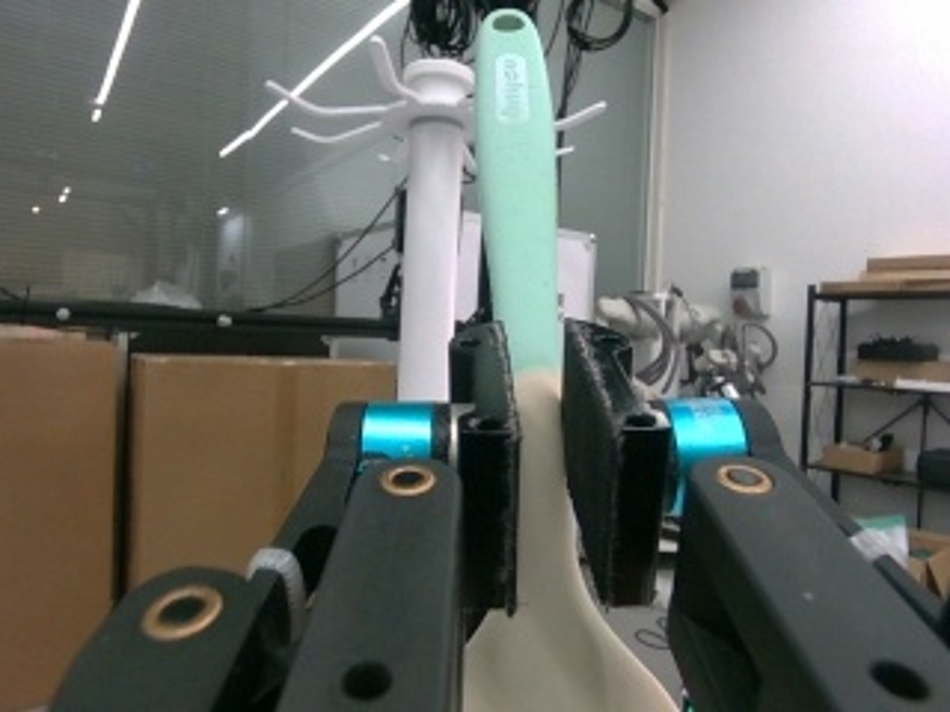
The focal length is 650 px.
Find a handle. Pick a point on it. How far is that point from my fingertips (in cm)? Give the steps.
Where the fingertips would meet: at (520, 393), depth ~ 11.2 cm
Handle: at (521, 179), depth ~ 13.7 cm
Ahead = object depth - fingertip depth = 13.7 - 11.2 = 2.5 cm
Right of the fingertips ~ 0.2 cm
Down from the fingertips ~ -4.4 cm
Straight-line distance = sqrt(ahead**2 + right**2 + down**2) = sqrt(2.5**2 + 0.2**2 + (-4.4)**2) = 5.1 cm
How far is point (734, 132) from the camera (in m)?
3.57
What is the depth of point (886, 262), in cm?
286.2
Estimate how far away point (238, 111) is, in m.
2.82
